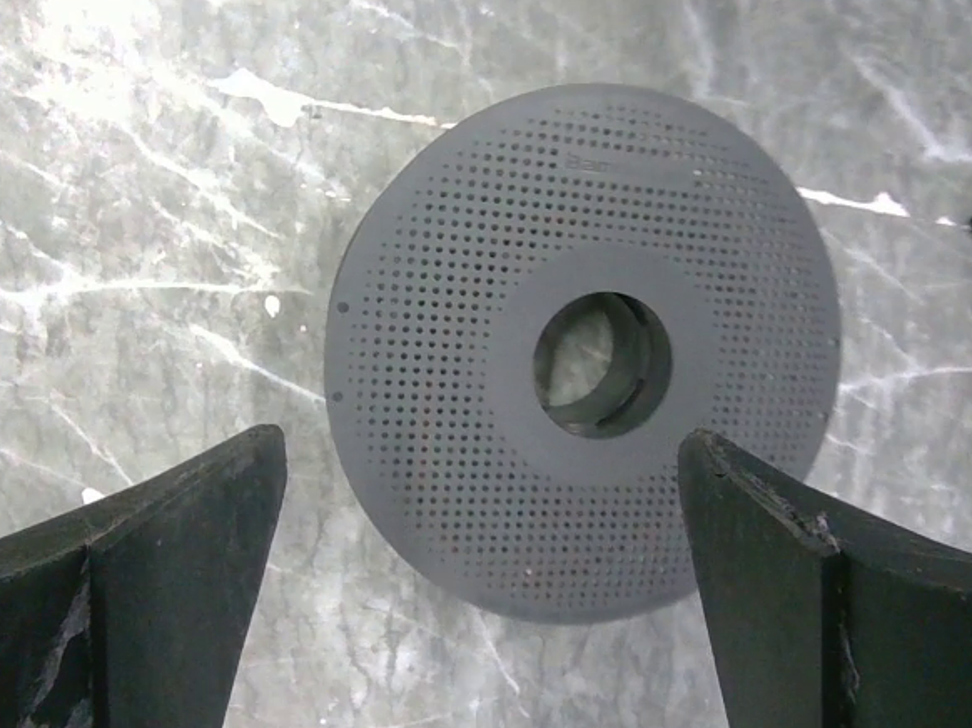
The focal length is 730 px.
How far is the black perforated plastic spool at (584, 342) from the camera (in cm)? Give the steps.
Real size ≈ 19.5 cm
Edge pixels: (390, 539), (767, 158)
Size in pixels = sqrt((767 - 390)^2 + (539 - 158)^2) = 536 px
Depth = focal length * real size / size in pixels = 730 * 19.5 / 536 = 26.6 cm
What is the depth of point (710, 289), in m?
0.27
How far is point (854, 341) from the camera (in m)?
0.37
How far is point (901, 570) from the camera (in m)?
0.07
